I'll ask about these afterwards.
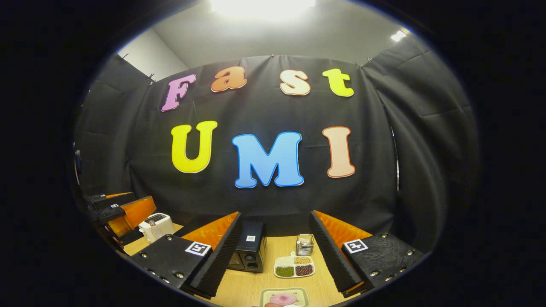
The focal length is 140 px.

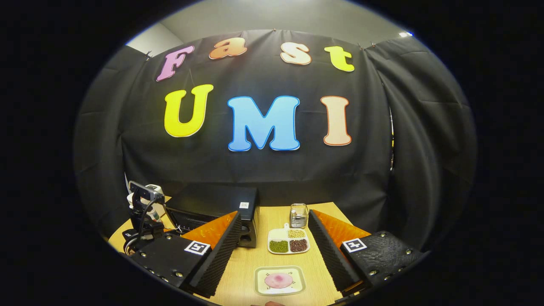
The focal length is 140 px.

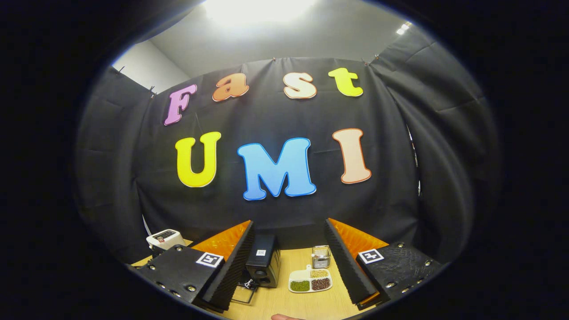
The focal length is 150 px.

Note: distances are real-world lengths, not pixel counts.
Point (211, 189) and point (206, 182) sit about 0.049 metres from each other.
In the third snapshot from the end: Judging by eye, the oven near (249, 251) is 0.323 metres from the camera.
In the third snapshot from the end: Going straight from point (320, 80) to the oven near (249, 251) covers 0.994 metres.
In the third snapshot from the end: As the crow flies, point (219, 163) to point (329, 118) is 0.634 metres.
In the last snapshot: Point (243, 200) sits 0.637 metres from the camera.
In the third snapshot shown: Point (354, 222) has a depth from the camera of 0.619 metres.
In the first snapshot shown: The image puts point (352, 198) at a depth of 0.645 metres.
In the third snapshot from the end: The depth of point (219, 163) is 0.650 metres.
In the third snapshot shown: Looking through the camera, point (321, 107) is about 0.655 metres away.
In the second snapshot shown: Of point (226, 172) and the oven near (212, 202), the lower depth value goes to the oven near (212, 202).
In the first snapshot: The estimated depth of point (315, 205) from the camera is 0.648 metres.
